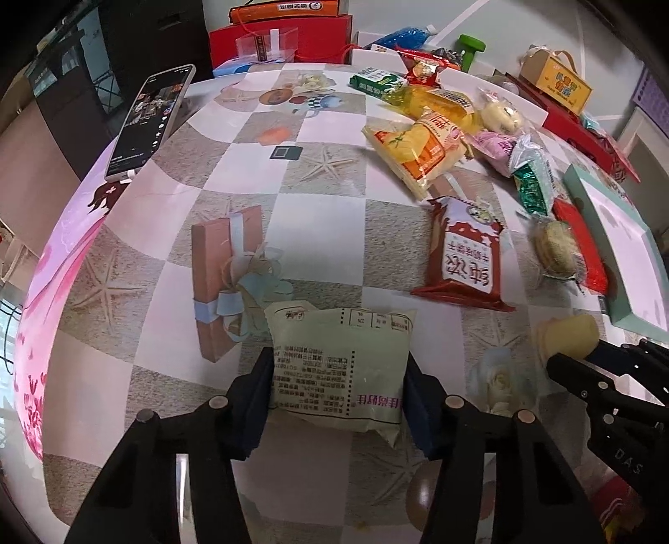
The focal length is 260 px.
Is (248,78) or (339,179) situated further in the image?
(248,78)

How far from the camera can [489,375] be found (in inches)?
4.93

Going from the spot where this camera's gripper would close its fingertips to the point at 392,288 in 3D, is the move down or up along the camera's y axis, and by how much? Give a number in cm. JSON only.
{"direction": "up", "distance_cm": 3.4}

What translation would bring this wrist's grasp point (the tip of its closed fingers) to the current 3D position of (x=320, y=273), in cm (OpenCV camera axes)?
(-0.7, -4.3, 1.8)

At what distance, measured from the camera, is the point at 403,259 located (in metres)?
0.155

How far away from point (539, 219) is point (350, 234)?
0.184 metres

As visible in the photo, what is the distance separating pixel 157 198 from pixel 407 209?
18.0 centimetres

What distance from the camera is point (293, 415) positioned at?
9.5cm

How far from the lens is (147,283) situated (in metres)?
0.127

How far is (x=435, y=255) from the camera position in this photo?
14.3cm

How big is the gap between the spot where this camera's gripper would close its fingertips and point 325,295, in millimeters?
33

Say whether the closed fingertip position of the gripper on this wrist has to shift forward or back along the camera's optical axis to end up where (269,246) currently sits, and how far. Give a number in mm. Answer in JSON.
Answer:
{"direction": "forward", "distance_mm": 24}

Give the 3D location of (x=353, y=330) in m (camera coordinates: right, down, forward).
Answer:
(0.008, 0.018, 0.103)

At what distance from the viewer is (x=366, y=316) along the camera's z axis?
4.18 inches

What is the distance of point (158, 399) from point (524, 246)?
27.9 cm

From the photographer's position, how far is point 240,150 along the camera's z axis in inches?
7.64

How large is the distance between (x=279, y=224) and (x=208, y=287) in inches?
2.39

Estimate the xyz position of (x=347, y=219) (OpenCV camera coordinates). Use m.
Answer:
(0.009, -0.045, 0.165)

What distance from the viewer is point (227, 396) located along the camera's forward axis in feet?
0.264

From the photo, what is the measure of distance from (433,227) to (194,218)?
165mm

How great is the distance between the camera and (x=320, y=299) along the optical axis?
141mm

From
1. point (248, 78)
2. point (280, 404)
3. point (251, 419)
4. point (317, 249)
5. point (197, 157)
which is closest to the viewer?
point (251, 419)

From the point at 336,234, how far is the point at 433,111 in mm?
152

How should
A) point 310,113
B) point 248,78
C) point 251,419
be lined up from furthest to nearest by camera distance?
point 248,78 > point 310,113 > point 251,419

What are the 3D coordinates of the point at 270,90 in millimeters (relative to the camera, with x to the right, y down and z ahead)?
(-81, -256, 254)

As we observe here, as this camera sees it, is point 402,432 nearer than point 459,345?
Yes

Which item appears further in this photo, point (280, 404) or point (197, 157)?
point (197, 157)
